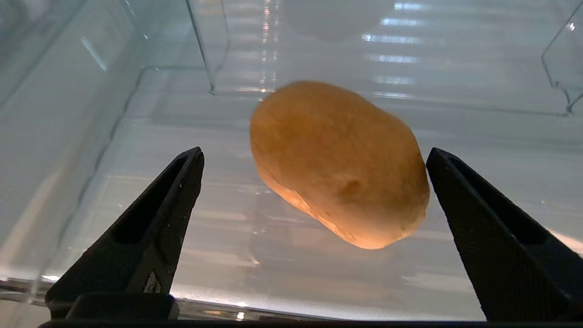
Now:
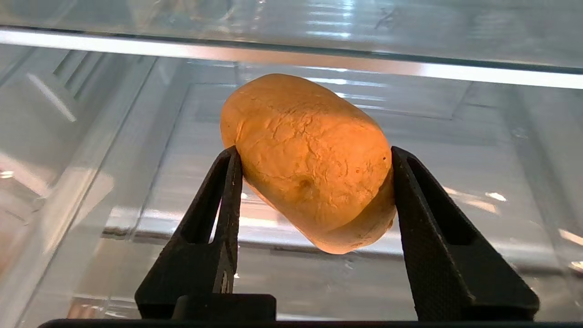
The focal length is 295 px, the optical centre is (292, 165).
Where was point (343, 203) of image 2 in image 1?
moved
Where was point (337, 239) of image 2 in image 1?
moved
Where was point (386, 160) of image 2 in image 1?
moved
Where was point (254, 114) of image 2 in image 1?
moved
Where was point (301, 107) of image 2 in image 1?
moved
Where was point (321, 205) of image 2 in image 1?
moved
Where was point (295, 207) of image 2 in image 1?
moved
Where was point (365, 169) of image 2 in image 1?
moved
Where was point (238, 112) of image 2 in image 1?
moved
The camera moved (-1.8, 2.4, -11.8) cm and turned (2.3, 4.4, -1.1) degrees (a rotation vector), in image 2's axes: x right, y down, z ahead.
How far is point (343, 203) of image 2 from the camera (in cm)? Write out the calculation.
In image 1: it moved, so can't triangulate
Depth by eye ≈ 10.3 cm
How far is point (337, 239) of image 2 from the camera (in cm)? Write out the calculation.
In image 1: it moved, so can't triangulate
Depth by eye ≈ 10.9 cm
